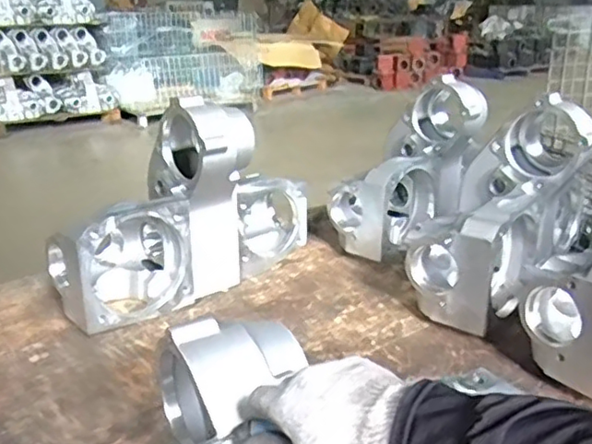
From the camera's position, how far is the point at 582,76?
212.8cm

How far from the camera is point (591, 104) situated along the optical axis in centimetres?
221.5

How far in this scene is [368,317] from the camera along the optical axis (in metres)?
0.981

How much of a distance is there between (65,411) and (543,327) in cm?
61.1

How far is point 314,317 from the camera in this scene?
0.987 meters

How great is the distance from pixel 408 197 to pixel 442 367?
49.1cm

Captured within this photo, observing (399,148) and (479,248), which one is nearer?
(479,248)

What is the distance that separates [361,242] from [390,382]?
2.432 feet

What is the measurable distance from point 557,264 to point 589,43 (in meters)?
1.568

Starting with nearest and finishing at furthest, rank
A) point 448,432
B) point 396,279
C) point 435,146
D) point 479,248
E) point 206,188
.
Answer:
point 448,432 → point 479,248 → point 206,188 → point 396,279 → point 435,146

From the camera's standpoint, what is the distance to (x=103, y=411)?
0.767 m

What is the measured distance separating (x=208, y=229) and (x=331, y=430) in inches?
25.32

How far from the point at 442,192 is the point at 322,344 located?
0.468 m

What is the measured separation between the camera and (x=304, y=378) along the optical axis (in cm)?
44.4

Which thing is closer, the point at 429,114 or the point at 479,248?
the point at 479,248

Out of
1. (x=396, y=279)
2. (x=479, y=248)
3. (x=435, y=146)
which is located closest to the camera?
(x=479, y=248)

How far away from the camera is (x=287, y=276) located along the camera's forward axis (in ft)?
3.708

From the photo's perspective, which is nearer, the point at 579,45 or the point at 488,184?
the point at 488,184

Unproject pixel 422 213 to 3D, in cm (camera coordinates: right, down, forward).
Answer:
(25.1, -1.7, 123.4)

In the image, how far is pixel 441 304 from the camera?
0.918 metres

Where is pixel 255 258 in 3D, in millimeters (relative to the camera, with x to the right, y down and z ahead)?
(-72, 65, 1114)

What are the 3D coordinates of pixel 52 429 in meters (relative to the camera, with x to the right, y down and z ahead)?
(-0.289, 0.246, 0.737)

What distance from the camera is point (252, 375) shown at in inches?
20.63
